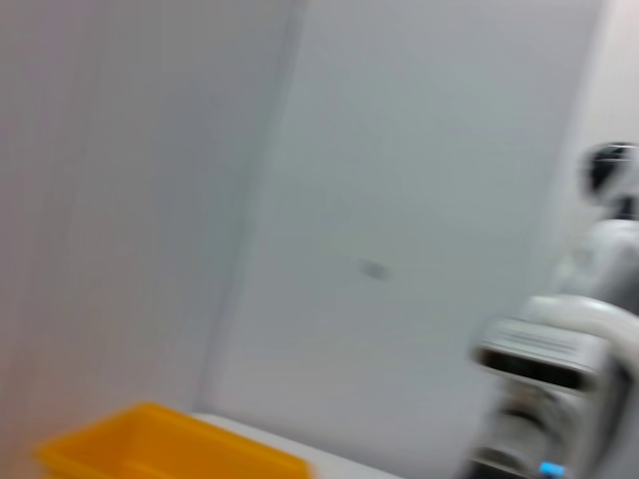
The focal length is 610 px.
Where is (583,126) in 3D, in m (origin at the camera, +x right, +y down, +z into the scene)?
(0.350, -0.150, 0.793)

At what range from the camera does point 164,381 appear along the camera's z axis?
73.0 centimetres

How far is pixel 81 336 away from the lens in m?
0.557

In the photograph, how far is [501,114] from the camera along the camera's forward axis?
0.815 m

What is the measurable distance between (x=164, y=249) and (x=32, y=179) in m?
0.212

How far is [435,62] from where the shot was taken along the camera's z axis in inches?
32.72

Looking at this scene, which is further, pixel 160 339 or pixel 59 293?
pixel 160 339

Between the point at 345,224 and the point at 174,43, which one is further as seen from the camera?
the point at 345,224

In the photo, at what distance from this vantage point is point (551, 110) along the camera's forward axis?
801mm

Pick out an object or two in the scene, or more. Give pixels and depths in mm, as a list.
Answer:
- trash can [171, 454]: 594 mm

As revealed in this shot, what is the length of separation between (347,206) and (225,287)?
20.8 centimetres

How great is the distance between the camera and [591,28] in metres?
0.787

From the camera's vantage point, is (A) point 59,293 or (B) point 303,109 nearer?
(A) point 59,293

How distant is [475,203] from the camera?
0.826 metres

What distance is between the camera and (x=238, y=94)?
740 mm

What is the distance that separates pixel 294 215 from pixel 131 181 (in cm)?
34.2

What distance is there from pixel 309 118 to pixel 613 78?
40.0 centimetres

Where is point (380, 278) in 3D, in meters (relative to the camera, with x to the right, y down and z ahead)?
(0.097, 0.052, 0.860)
